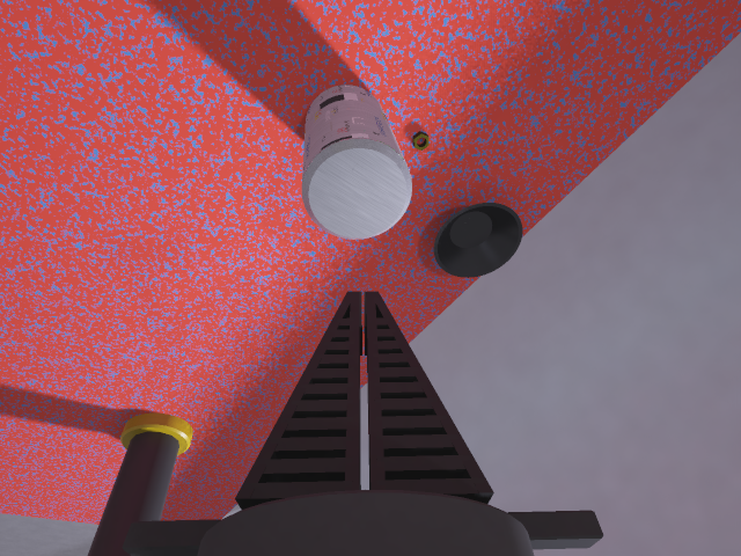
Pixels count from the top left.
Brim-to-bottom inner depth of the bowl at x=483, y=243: 22 millimetres
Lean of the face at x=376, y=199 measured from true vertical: 90 degrees
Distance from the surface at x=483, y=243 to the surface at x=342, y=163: 235 millimetres
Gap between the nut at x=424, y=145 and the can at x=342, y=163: 24 millimetres
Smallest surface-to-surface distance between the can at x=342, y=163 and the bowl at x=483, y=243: 85 millimetres
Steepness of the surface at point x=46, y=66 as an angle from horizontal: 0 degrees
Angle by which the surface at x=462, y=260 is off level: 50 degrees
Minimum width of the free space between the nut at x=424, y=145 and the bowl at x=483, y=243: 63 millimetres
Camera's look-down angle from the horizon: 50 degrees
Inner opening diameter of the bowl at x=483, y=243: 80 millimetres
